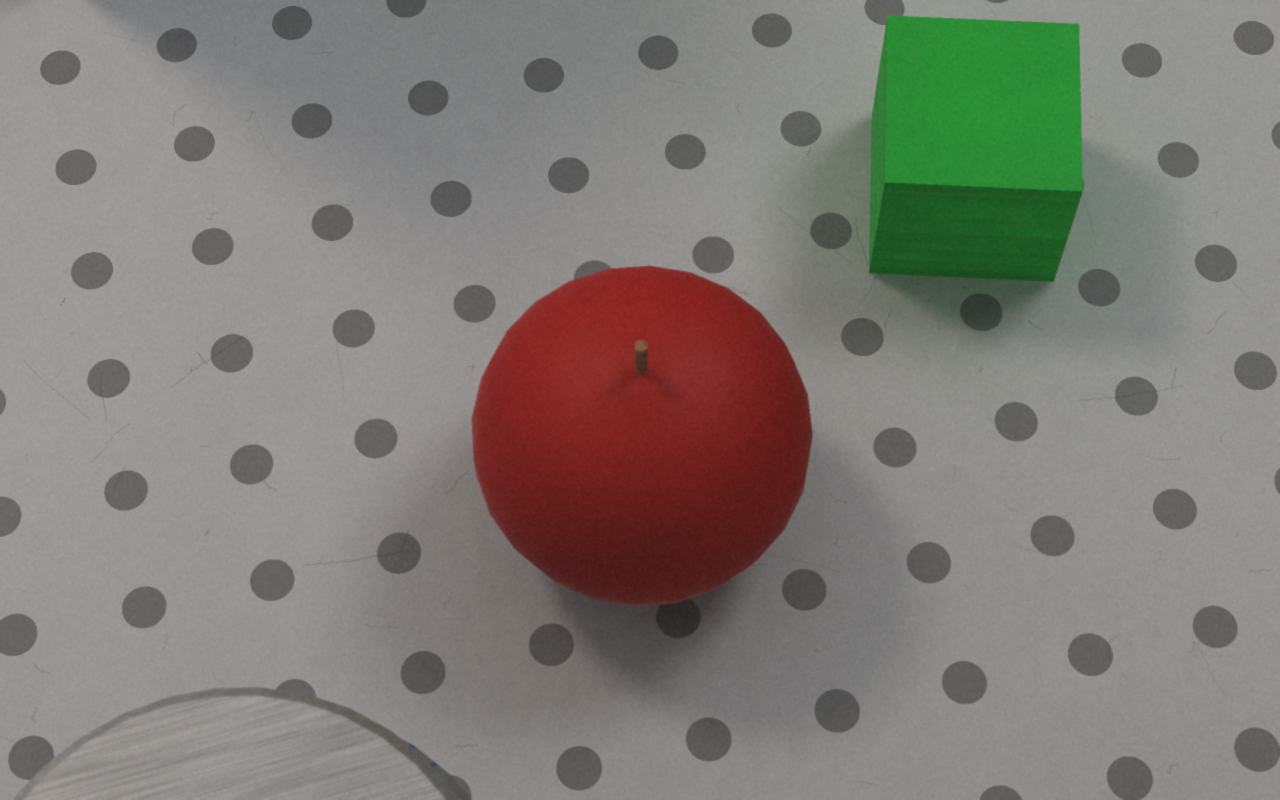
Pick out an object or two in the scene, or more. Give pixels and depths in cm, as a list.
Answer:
- block (975, 148): 53.3 cm

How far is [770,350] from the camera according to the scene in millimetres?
501

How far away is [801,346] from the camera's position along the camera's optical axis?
56.0cm

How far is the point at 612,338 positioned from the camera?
1.610 ft

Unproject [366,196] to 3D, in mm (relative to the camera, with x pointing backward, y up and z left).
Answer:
(-577, 47, 63)

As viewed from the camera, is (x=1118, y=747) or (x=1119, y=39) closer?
(x=1118, y=747)

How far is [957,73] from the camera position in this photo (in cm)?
54.1

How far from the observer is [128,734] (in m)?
0.380

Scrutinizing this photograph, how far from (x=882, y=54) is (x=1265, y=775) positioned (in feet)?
0.578

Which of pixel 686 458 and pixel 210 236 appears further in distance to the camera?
pixel 210 236

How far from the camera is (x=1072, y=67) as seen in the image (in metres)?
0.542

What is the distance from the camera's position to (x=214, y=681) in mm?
528

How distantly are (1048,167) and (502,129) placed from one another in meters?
0.130

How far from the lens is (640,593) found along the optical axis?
502 mm

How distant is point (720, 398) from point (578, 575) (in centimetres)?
4.6

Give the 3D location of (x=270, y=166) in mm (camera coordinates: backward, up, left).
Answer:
(-580, 54, 85)

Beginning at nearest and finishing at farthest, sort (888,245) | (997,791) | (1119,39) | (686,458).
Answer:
(686,458), (997,791), (888,245), (1119,39)

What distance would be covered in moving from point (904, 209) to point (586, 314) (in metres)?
0.084
